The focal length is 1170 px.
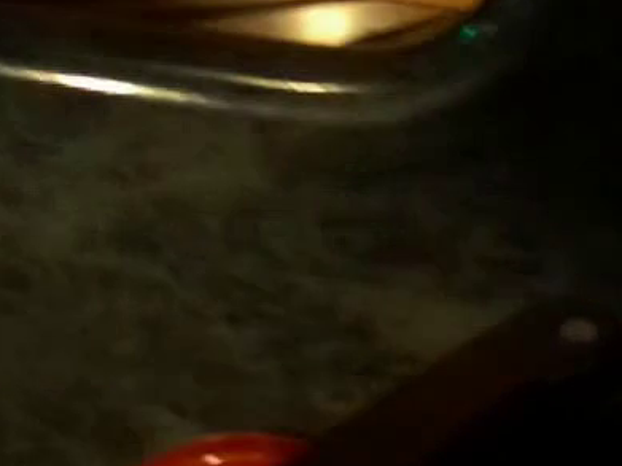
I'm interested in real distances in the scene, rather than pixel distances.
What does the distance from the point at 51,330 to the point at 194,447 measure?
0.165 ft

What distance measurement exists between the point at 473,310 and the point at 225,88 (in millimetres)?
89

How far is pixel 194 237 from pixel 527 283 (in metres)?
0.09

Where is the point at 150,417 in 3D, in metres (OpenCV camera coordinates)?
(-0.042, 0.050, 0.342)

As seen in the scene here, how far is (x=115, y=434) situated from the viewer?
13.59 inches

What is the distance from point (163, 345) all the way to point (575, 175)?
0.12 meters

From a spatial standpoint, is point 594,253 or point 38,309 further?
point 38,309

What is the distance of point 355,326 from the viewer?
32.3 centimetres

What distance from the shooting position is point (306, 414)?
0.33m

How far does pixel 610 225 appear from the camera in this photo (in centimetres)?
30.1

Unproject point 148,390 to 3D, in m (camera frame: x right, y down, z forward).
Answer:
(-0.042, 0.042, 0.340)

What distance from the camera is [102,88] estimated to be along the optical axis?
32.6 centimetres

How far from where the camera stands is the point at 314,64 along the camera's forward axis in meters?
0.32

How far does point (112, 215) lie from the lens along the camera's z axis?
0.33m

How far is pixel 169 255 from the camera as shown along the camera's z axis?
330mm

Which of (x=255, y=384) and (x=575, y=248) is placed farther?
(x=255, y=384)

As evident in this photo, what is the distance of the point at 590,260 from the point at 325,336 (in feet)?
0.25

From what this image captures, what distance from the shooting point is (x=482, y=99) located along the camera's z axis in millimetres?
303

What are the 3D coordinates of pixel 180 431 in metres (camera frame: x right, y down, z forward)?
(-0.034, 0.054, 0.341)

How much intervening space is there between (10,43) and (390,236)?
0.11 m

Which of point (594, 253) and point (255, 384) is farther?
point (255, 384)
